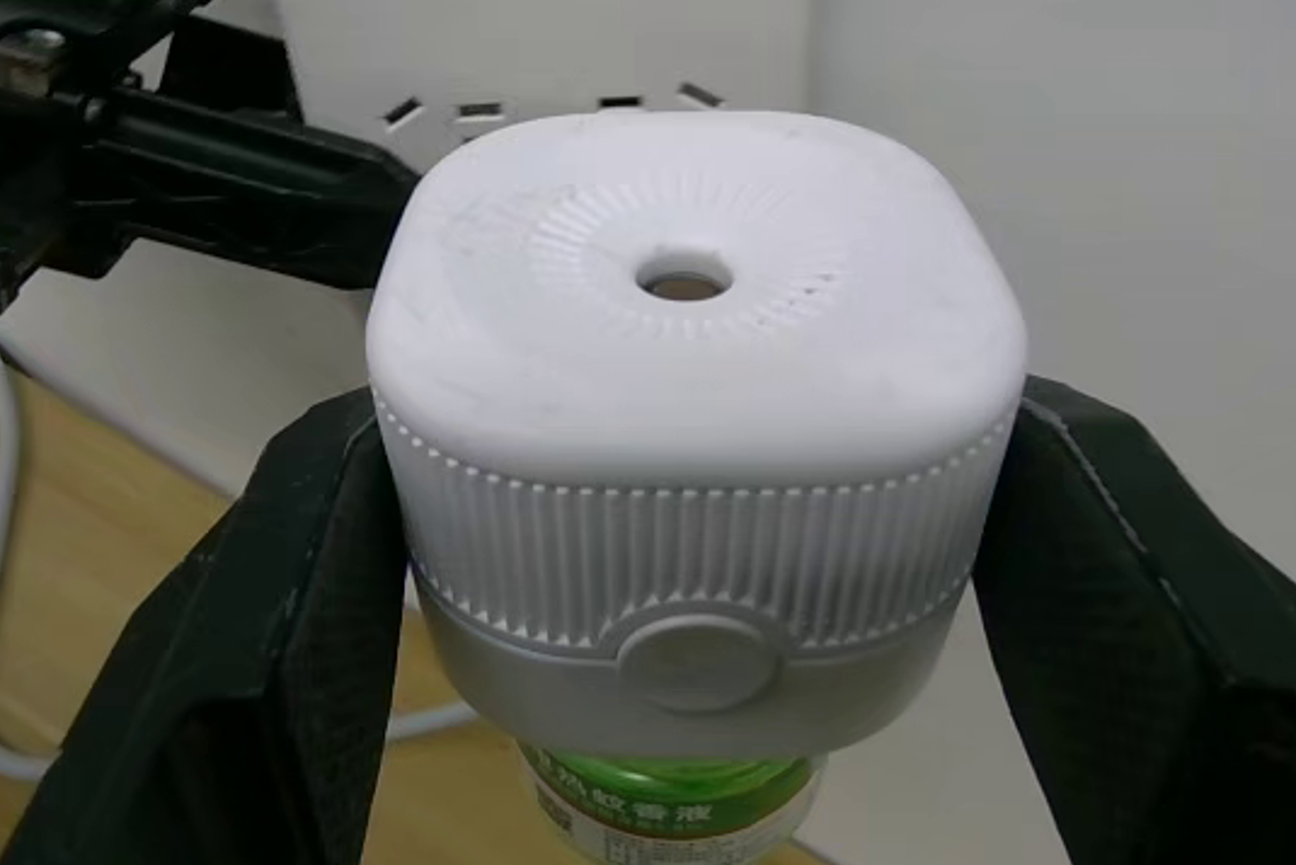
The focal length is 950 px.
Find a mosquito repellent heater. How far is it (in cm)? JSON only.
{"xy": [681, 347], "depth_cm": 7.6}
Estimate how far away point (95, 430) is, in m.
0.402
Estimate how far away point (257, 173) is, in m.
0.153
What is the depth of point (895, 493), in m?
0.071
